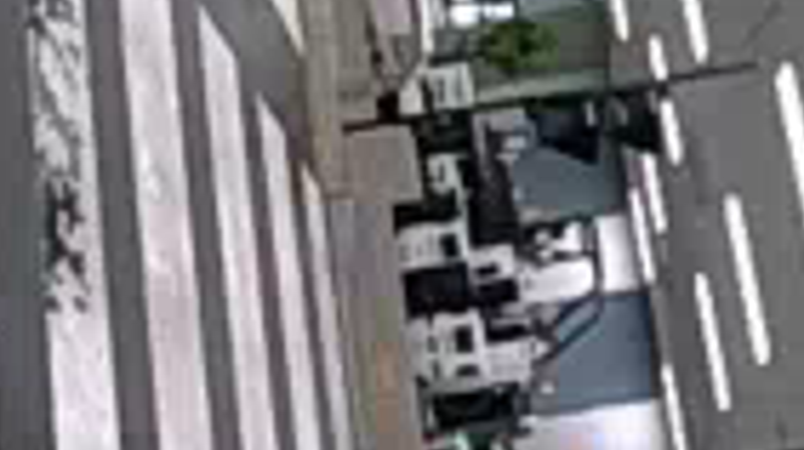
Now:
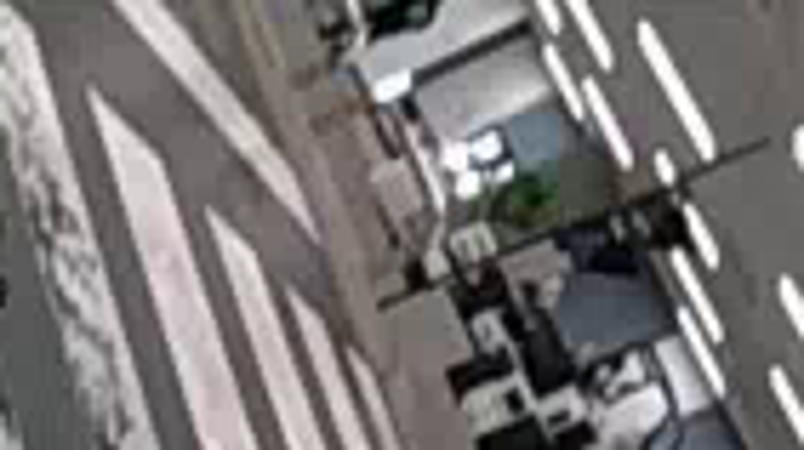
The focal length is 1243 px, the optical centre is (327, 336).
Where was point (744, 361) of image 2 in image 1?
[675, 263]
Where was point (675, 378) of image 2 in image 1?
[608, 256]
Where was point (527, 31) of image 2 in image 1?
out of view
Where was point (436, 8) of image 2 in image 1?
out of view
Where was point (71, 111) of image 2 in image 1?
out of view
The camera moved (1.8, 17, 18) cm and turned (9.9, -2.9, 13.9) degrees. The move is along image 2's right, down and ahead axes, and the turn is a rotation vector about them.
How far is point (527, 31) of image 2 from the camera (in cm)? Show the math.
Same point in image 1: out of view, so can't triangulate
Depth by eye ≈ 798.1 cm
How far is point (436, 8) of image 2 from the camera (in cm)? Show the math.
Same point in image 1: out of view, so can't triangulate
Depth by eye ≈ 790.7 cm
